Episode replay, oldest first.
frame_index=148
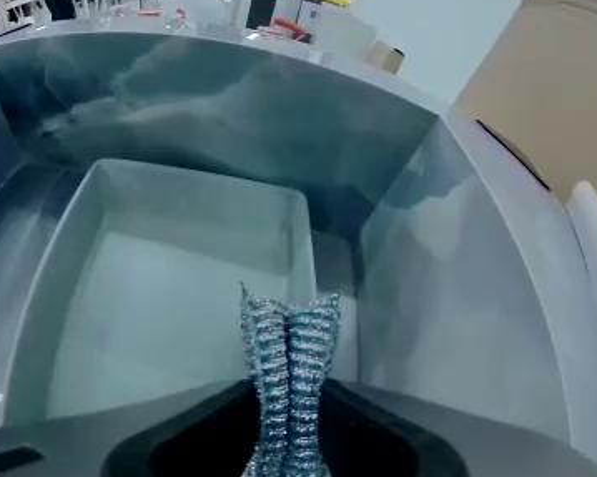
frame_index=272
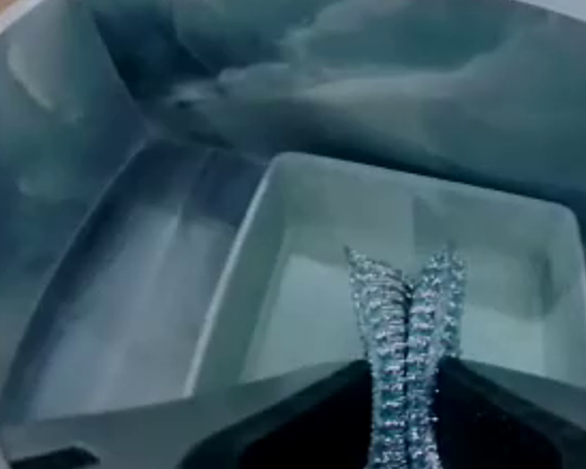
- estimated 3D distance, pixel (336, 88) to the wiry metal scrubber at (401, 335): 11 cm.
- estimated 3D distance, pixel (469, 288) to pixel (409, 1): 14 cm.
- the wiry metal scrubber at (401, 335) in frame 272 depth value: 10 cm.
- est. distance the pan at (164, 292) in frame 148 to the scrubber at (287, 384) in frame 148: 11 cm.
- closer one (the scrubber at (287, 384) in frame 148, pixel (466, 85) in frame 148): The scrubber at (287, 384) in frame 148.
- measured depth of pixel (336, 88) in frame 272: 14 cm.
